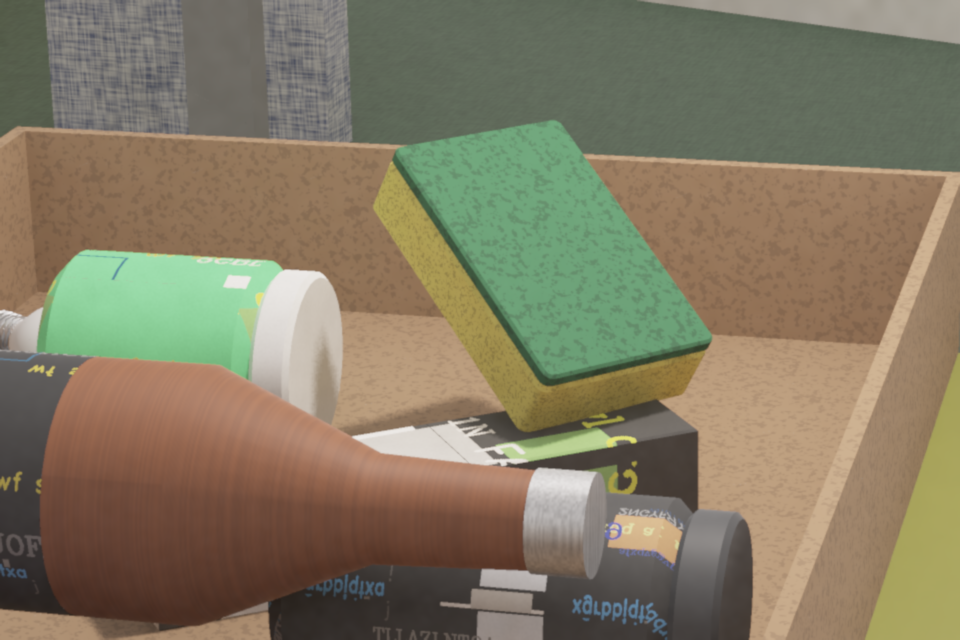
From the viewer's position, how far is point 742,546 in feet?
2.959

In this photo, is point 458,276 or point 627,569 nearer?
point 627,569

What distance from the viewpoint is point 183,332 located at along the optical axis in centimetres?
108.0

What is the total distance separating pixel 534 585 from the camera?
88.0 centimetres

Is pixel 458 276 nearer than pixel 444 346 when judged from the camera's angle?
Yes

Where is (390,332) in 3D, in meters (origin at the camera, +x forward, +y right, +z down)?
(1.247, -0.037, 0.005)

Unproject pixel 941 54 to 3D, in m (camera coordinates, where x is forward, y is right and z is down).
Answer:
(4.671, 0.711, -0.409)

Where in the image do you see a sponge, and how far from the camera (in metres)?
[540, 274], 1.046 metres

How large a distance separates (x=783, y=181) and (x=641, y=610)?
14.53 inches

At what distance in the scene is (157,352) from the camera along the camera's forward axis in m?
1.081

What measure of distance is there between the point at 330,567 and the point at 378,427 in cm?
29.0

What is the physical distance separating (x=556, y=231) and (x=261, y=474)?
0.246 metres

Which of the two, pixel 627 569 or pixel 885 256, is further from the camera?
pixel 885 256

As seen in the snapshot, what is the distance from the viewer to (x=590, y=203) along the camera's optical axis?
1080mm

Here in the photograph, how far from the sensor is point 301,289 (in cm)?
108.7

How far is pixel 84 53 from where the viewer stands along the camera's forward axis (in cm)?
428.1

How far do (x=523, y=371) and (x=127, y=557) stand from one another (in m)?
0.215

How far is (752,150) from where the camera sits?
4.205 metres
